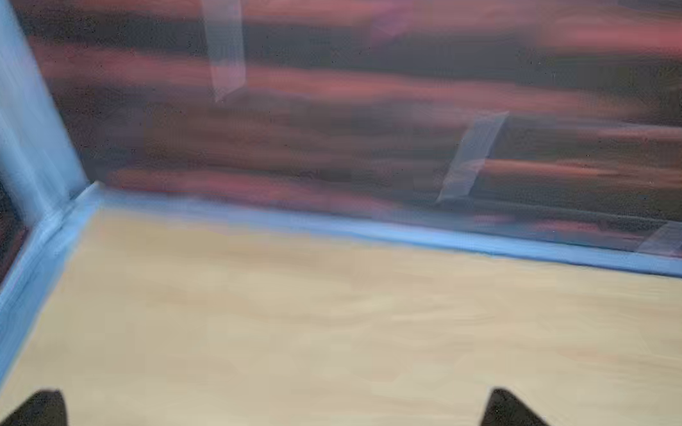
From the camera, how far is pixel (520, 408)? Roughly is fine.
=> Looking through the camera, pixel (520, 408) is about 10 cm away.
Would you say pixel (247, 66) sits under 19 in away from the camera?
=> Yes.
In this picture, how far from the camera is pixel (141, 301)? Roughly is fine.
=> In camera coordinates, pixel (141, 301) has a depth of 41 cm.
